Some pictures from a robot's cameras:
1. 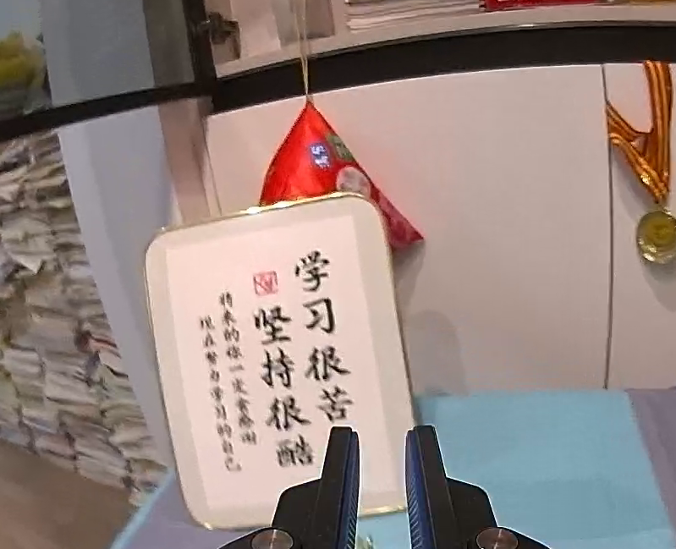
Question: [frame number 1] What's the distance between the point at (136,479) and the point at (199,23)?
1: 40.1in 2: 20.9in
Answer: 1: 40.1in

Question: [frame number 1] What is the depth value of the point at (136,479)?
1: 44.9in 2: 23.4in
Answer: 1: 44.9in

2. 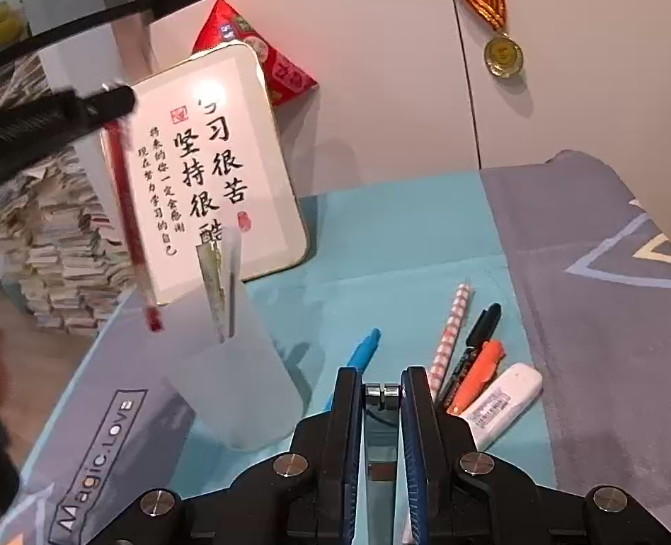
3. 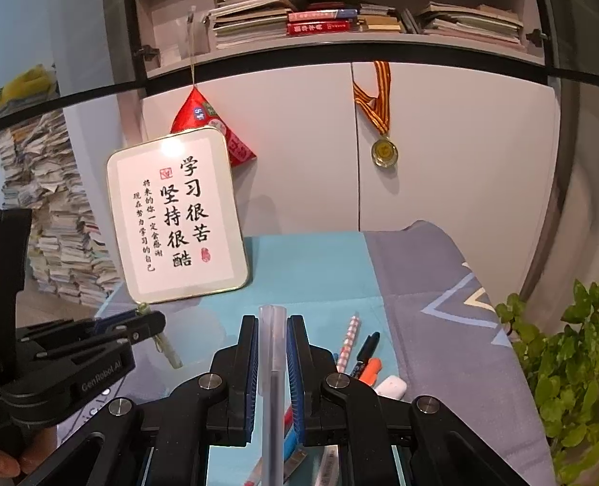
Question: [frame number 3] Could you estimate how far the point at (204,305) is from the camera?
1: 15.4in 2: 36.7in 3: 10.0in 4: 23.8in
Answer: 1: 15.4in

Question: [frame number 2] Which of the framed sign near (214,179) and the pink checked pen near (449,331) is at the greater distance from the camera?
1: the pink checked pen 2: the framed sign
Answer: 2: the framed sign

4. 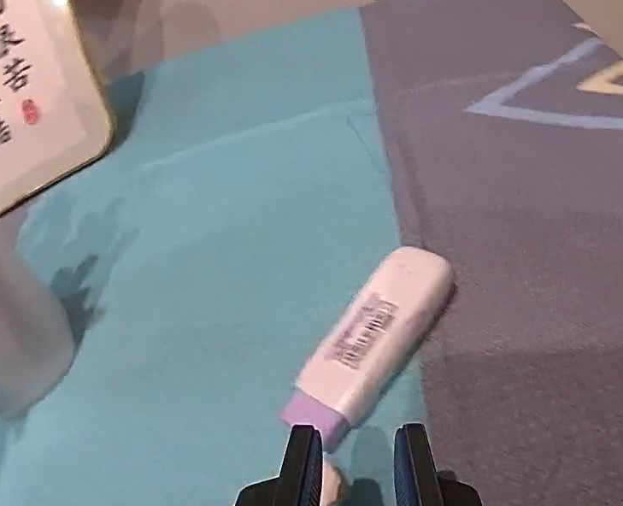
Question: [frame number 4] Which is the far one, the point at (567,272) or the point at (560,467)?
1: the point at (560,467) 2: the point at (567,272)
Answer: 2: the point at (567,272)

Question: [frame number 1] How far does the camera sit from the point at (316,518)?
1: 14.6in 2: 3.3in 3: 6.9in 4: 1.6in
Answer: 2: 3.3in

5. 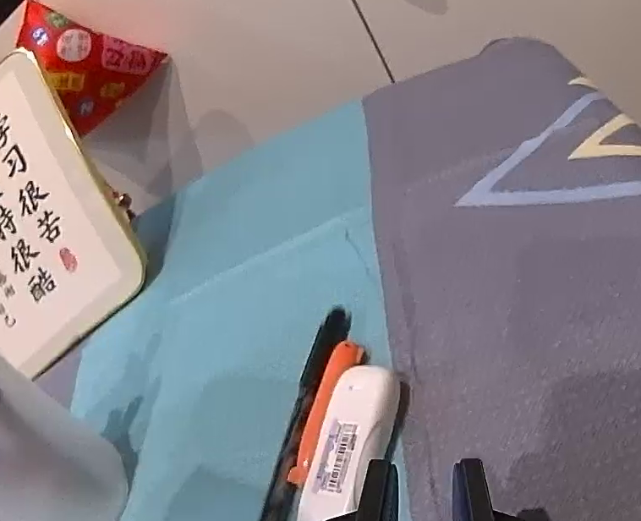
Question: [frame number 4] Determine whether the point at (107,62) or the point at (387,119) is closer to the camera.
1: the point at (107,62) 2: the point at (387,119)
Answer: 2: the point at (387,119)

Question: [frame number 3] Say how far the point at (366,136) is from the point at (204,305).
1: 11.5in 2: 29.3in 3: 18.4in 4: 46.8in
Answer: 3: 18.4in

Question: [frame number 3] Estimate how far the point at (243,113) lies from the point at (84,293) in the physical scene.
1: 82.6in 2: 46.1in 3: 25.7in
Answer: 2: 46.1in

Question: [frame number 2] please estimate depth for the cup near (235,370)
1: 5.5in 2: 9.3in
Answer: 2: 9.3in

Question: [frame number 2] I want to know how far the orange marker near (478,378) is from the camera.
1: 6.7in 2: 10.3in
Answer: 2: 10.3in

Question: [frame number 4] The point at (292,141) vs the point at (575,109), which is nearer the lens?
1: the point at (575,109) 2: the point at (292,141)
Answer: 1: the point at (575,109)

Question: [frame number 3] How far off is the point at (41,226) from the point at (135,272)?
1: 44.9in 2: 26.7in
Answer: 1: 44.9in

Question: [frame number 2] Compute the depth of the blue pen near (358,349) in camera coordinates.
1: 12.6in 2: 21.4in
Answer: 1: 12.6in

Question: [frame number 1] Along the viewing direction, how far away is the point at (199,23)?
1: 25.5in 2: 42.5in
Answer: 1: 25.5in

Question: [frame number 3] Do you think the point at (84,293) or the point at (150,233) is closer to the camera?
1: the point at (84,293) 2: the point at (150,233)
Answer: 2: the point at (150,233)

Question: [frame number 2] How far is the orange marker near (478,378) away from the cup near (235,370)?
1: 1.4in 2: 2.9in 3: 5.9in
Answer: 3: 5.9in

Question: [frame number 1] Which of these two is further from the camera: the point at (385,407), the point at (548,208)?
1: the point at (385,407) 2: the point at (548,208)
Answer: 2: the point at (548,208)

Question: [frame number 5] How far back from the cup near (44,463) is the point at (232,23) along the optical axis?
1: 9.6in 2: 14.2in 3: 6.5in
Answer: 2: 14.2in

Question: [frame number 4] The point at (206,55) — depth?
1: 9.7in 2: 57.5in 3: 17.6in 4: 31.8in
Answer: 3: 17.6in

